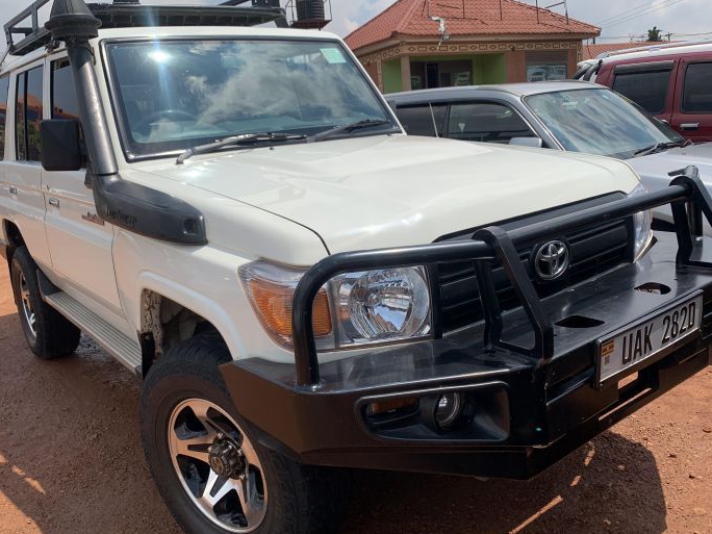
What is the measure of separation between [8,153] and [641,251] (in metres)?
4.02

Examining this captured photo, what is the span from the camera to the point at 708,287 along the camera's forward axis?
7.77 feet

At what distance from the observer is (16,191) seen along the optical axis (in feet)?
14.5

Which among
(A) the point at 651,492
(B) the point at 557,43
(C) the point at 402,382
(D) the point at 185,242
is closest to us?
(C) the point at 402,382

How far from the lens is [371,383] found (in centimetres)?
183

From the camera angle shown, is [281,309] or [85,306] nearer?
[281,309]

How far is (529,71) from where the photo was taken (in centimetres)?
2371

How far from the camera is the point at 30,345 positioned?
5120 millimetres

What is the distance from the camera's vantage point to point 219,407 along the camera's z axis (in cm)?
231

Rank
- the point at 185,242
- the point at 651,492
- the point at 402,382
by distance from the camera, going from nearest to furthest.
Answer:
1. the point at 402,382
2. the point at 185,242
3. the point at 651,492

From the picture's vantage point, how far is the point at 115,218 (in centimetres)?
269

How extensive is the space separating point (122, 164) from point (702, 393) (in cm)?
325

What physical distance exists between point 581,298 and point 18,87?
377 centimetres

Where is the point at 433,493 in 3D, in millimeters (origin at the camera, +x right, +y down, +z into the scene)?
(341, 1000, 2955)

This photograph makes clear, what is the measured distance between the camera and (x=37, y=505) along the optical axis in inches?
122

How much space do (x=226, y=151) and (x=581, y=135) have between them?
318 cm

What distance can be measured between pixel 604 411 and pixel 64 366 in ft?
13.4

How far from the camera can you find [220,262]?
2.17 m

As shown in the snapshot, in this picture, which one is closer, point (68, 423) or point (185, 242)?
point (185, 242)

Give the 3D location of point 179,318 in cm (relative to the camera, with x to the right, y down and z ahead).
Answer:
(-76, 22, 288)

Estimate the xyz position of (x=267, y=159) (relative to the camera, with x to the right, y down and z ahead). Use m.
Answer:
(-0.38, -0.46, 2.85)

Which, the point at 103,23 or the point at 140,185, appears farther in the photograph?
the point at 103,23

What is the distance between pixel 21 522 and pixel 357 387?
2084 mm
